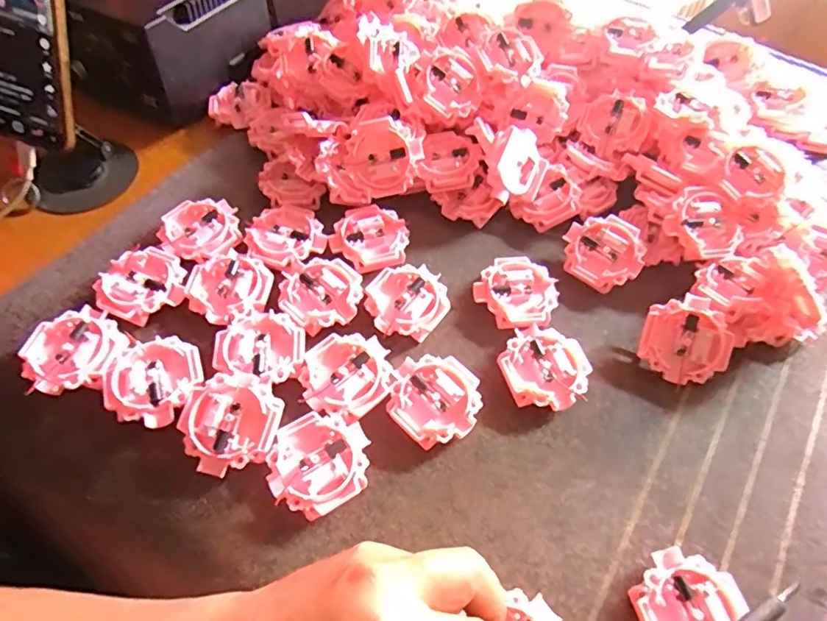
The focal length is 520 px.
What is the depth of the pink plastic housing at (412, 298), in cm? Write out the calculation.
Edge pixels: (363, 304), (450, 304)
Real size ~ 5.8 cm
Apparent size = 450 - 363 = 87 px
Depth = focal length * real size / apparent size = 520 * 5.8 / 87 = 34.7 cm
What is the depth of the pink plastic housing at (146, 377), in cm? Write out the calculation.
Edge pixels: (102, 379), (204, 379)
Real size ~ 6.0 cm
Apparent size = 204 - 102 = 102 px
Depth = focal length * real size / apparent size = 520 * 6.0 / 102 = 30.6 cm
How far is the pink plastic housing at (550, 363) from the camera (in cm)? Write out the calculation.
Edge pixels: (499, 368), (592, 369)
Real size ~ 5.8 cm
Apparent size = sqrt((592 - 499)**2 + (369 - 368)**2) = 93 px
Depth = focal length * real size / apparent size = 520 * 5.8 / 93 = 32.4 cm
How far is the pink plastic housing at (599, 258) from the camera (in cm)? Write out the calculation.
Edge pixels: (564, 250), (647, 250)
Real size ~ 5.9 cm
Apparent size = 647 - 564 = 83 px
Depth = focal length * real size / apparent size = 520 * 5.9 / 83 = 37.0 cm
